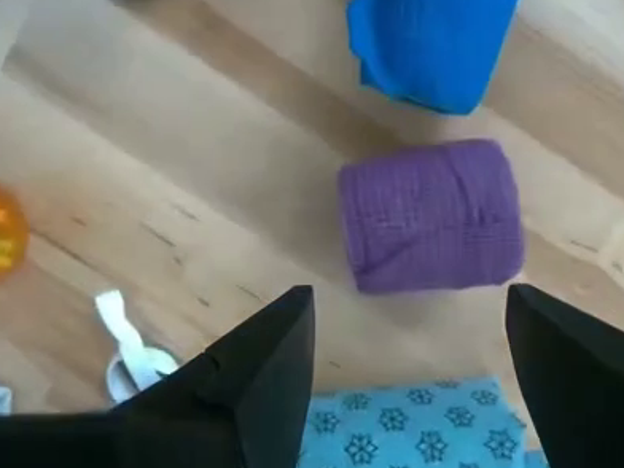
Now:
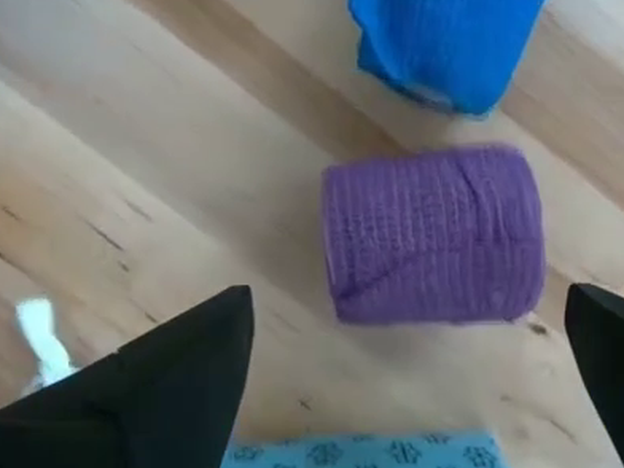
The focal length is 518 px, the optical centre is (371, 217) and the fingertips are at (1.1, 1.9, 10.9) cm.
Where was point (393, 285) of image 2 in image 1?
[402, 262]
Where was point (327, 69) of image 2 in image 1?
[333, 80]
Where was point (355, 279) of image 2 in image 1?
[370, 259]
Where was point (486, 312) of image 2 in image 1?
[478, 280]
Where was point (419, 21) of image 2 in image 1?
[407, 47]
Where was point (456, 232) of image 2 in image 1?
[448, 218]
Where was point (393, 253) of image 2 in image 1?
[400, 237]
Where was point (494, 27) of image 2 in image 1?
[469, 46]
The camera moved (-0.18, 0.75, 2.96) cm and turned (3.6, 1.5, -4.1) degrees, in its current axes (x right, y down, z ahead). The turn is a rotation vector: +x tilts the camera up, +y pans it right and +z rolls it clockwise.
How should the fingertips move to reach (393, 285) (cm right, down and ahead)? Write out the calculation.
Match in image 1: (402, 262)
Lens distortion: small
Without the rotation = (402, 262) rotated by (-3.6, -1.5, 4.1) degrees = (384, 297)
Parallax in y = 297 - 285 = 12 px
Pixels from centre = 297 - 217 = 80 px
Depth = (focal length * move down - pixels from centre * move ahead) / parallax = (518 * 0.75 - 80 * 2.96) / 12 = (388.5 - 236.8) / 12 = 151.7 / 12 = 12.6 cm
Right of the camera = (x - centre x) * depth / focal length = (393 - 371) * 12.6 / 518 = 0.5 cm
Down from the camera = (y - centre y) * depth / focal length = (285 - 217) * 12.6 / 518 = 1.7 cm
Offset = (right, down, depth) - fingertips = (0.5, 1.7, 12.6) - (1.1, 1.9, 10.9) = (-0.6, -0.2, 1.7) cm
If I closed now, would that point be between the fingertips? no
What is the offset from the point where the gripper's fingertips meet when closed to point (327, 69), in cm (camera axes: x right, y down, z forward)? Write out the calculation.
Match in image 1: (333, 80)
Lens distortion: small
Without the rotation = (333, 80) rotated by (-3.6, -1.5, 4.1) degrees = (329, 111)
Parallax in y = 111 - 69 = 42 px
Pixels from centre = 111 - 217 = -106 px
Depth = (focal length * move down - pixels from centre * move ahead) / parallax = (518 * 0.75 - (-106) * 2.96) / 42 = (388.5 - (-313.76)) / 42 = 702.26 / 42 = 16.7 cm
Right of the camera = (x - centre x) * depth / focal length = (327 - 371) * 16.7 / 518 = -1.4 cm
Down from the camera = (y - centre y) * depth / focal length = (69 - 217) * 16.7 / 518 = -4.8 cm
Offset = (right, down, depth) - fingertips = (-1.4, -4.8, 16.7) - (1.1, 1.9, 10.9) = (-2.5, -6.7, 5.8) cm
If I closed now, would that point be between the fingertips? no
